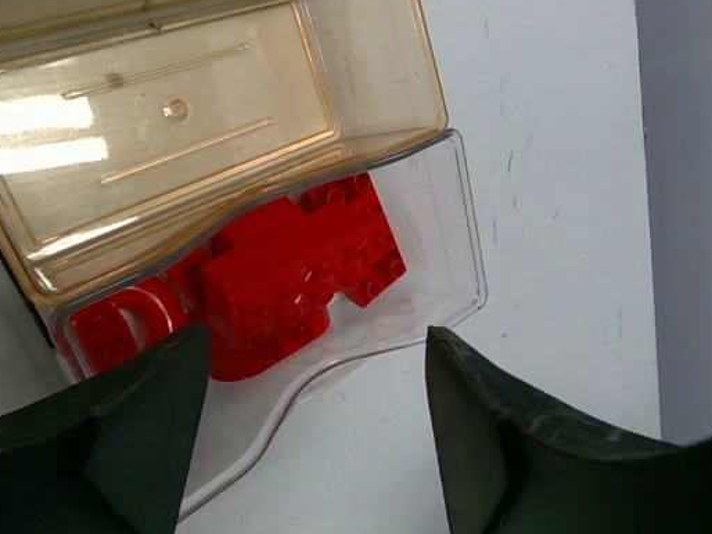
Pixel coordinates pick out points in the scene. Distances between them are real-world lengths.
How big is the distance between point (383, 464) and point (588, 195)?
241 millimetres

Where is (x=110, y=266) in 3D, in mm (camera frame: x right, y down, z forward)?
(-90, 0, 196)

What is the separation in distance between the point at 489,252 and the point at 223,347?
7.50 inches

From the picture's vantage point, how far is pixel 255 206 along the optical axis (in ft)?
0.640

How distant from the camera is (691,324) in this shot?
50.9 centimetres

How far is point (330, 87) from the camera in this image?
0.841 ft

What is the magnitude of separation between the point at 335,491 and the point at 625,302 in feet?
0.952

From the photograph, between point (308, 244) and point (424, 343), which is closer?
point (308, 244)

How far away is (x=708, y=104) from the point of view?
452 millimetres

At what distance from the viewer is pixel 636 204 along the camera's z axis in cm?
43.8

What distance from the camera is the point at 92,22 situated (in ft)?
0.630

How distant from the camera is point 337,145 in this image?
0.852 ft

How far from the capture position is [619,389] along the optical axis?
1.476 feet

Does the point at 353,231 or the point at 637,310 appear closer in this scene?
the point at 353,231

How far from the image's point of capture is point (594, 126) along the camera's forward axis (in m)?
0.395

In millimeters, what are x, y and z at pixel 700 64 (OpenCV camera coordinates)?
(277, -164, 448)

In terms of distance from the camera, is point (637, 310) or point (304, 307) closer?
point (304, 307)

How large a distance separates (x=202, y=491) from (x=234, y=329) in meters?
0.087

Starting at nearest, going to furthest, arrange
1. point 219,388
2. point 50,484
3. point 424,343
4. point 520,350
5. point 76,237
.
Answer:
1. point 50,484
2. point 76,237
3. point 219,388
4. point 424,343
5. point 520,350

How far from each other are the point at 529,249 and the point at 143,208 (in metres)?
0.249

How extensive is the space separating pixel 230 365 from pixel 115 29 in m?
0.135

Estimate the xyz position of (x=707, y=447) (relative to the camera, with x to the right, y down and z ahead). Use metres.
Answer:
(0.026, 0.013, 0.041)

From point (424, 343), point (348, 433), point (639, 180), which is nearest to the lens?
point (348, 433)
